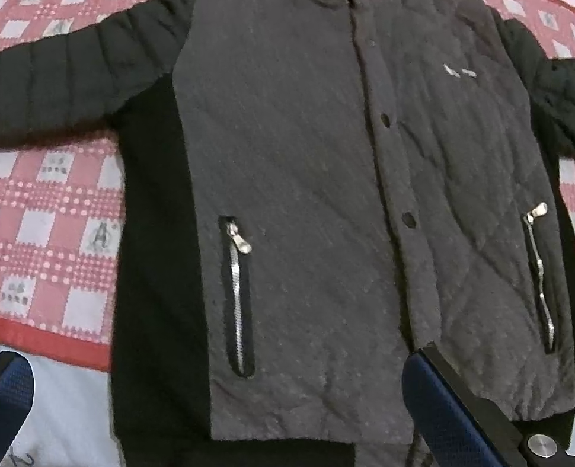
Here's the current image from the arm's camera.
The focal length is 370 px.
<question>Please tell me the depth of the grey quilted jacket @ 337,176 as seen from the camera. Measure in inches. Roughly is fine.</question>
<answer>Its depth is about 14 in.</answer>
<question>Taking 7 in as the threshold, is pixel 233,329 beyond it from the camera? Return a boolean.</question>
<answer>true</answer>
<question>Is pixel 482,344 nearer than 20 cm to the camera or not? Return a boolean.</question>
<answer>false</answer>
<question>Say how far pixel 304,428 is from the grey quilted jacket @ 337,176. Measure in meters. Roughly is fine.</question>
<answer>Roughly 0.22 m.</answer>
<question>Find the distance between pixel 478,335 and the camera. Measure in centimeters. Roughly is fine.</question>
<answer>I'd say 29 cm.</answer>
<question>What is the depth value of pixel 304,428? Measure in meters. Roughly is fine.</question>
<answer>That's 0.28 m.</answer>
